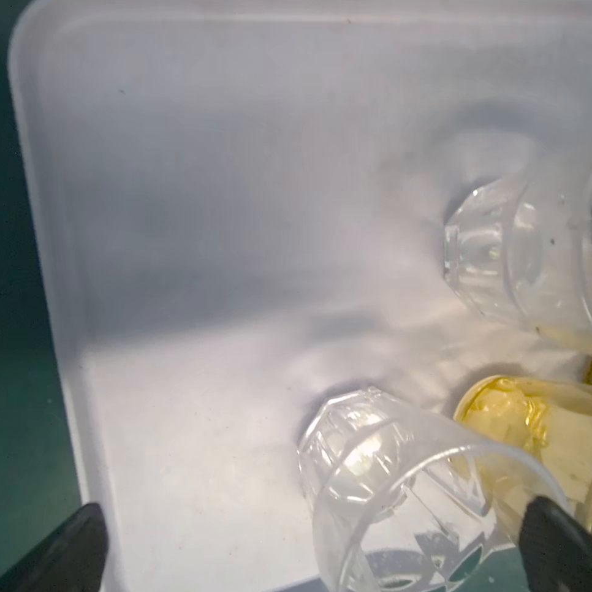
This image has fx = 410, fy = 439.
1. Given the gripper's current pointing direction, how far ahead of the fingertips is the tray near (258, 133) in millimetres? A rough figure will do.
134 millimeters
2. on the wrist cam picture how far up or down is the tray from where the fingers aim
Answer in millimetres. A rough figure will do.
Up 54 millimeters
